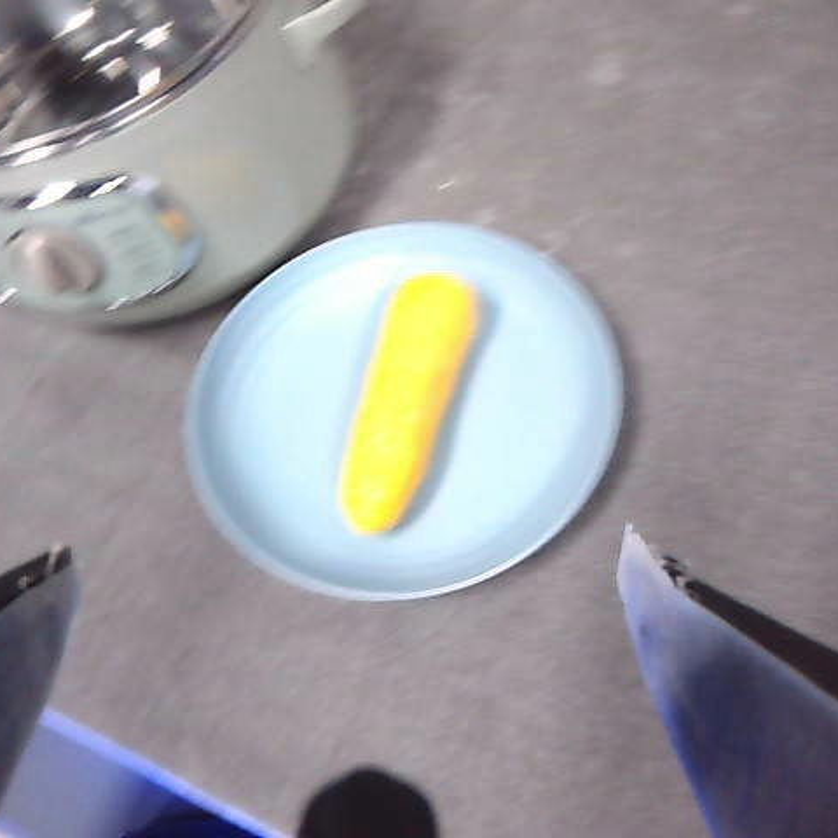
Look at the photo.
**Question:** With x growing to the right, is centre_x minus the knob's x greater than zero?
**Answer:** yes

**Question:** Which is nearer the left edge of the frame, the yellow corn or the knob?
**Answer:** the knob

